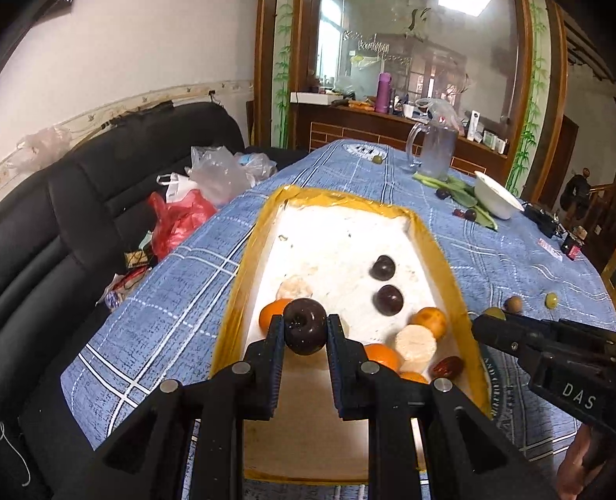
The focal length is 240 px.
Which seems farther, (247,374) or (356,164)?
(356,164)

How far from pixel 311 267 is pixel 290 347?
145 millimetres

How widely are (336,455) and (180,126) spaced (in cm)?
115.6

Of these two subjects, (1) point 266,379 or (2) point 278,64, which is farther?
(2) point 278,64

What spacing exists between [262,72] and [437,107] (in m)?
1.011

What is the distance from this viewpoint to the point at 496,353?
170 mm

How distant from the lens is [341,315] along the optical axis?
205 millimetres

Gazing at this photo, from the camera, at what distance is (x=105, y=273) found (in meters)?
0.550

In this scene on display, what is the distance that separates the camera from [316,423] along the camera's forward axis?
0.423 feet

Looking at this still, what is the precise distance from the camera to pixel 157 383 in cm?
12.5

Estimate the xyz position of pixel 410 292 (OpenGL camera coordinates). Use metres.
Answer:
(0.107, -0.044, -0.232)

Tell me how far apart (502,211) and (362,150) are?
39.5 centimetres

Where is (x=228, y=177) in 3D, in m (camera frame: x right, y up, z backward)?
(-0.224, 0.207, -0.629)

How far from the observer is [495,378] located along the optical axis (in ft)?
0.488

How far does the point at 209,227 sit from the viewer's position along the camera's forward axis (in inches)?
11.13

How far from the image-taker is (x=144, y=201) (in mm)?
707

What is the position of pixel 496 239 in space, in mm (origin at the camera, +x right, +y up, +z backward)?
(338, 22, -333)

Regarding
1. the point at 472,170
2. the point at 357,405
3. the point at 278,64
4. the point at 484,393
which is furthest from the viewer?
the point at 278,64

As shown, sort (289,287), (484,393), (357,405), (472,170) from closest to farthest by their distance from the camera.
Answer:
1. (357,405)
2. (484,393)
3. (289,287)
4. (472,170)

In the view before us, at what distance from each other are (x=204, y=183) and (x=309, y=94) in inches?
31.30

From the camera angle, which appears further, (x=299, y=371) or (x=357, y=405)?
(x=299, y=371)

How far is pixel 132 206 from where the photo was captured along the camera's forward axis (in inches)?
26.35

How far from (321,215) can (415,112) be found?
3.856 feet
